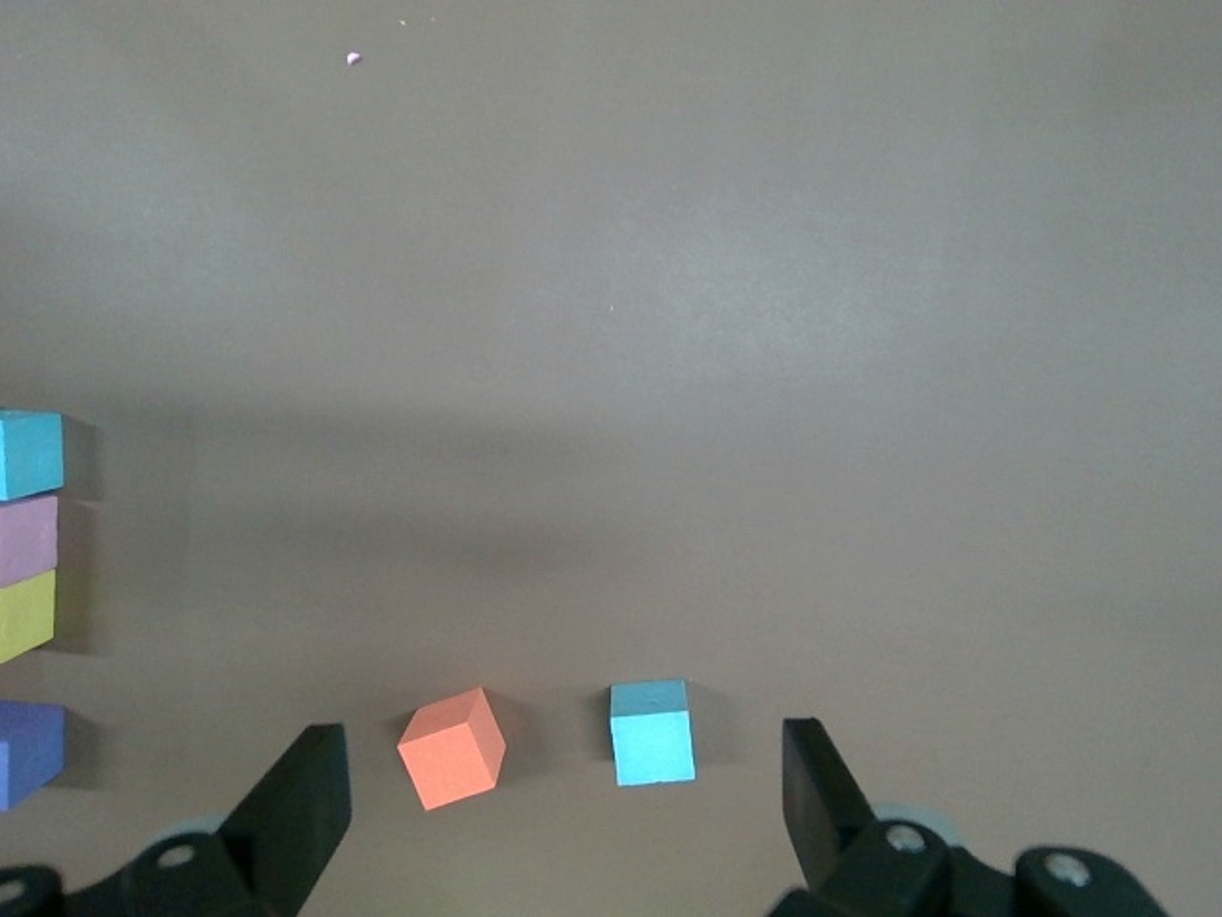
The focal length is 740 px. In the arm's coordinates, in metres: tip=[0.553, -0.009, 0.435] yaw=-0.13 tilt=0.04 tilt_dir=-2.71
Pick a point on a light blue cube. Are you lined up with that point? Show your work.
Light blue cube: at (652, 715)
Spot straight below the gripper: (613, 462)
Gap right in the picture ≈ 0.028 m
Gap up in the picture ≈ -0.191 m
Picture right, in the arm's axes = (cos(yaw), sin(yaw)) = (cos(-0.13), sin(-0.13)) = (0.992, -0.130)
Picture up, in the arm's axes = (-sin(yaw), cos(yaw)) = (0.130, 0.992)
Move = gap right * picture right + gap up * picture up = 0.028 * (0.992, -0.130) + (-0.191) * (0.130, 0.992) = (0.003, -0.193) m
Target = tip + move = (0.553, -0.009) + (0.003, -0.193) = (0.556, -0.202) m
Distance to move = sqrt(0.003^2 + (-0.193)^2) = 0.193 m
Lined up (within 0.02 m)? 0.193 >= 0.02, so no
